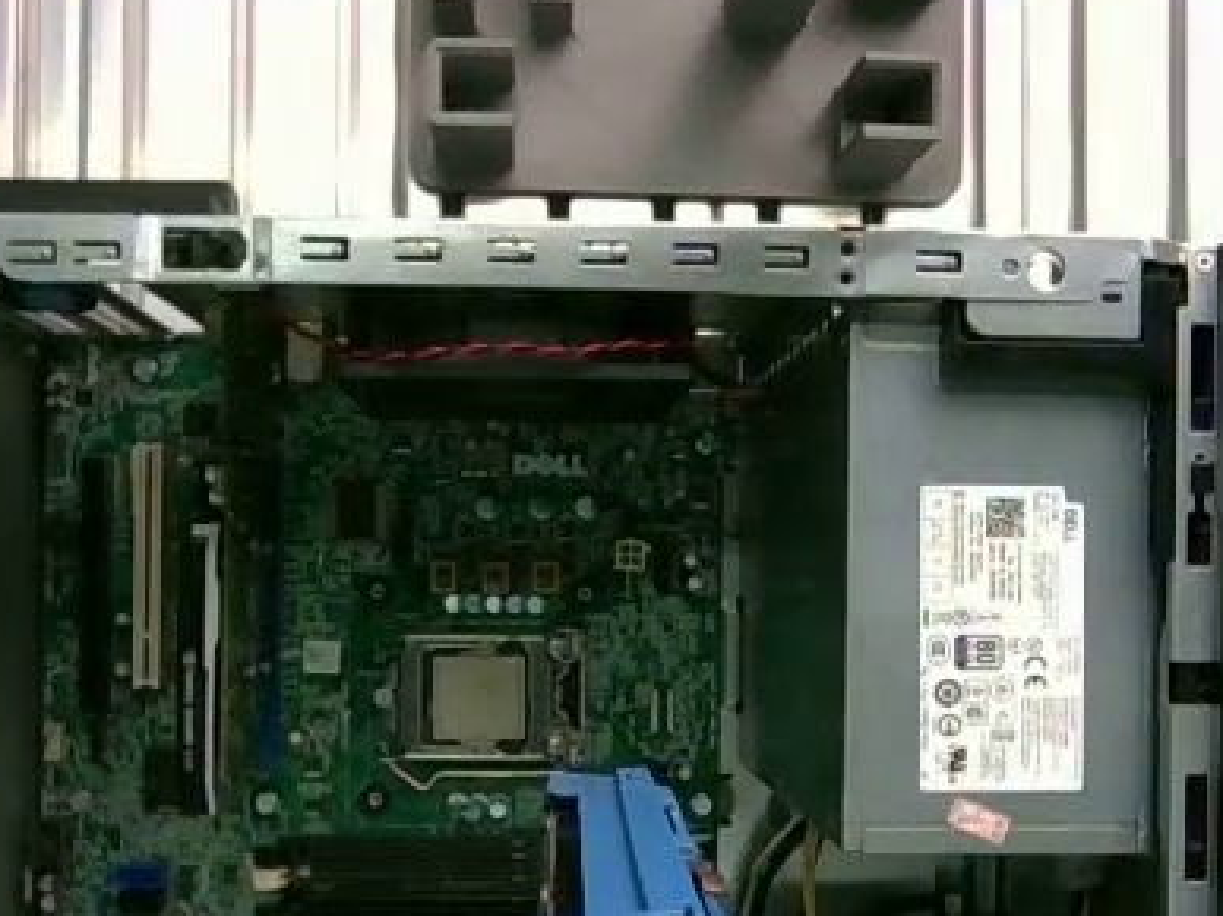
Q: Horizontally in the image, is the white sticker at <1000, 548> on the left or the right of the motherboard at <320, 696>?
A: Right.
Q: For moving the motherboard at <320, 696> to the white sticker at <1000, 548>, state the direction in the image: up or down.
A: Up.
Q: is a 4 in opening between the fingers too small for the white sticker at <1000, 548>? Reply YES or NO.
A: NO.
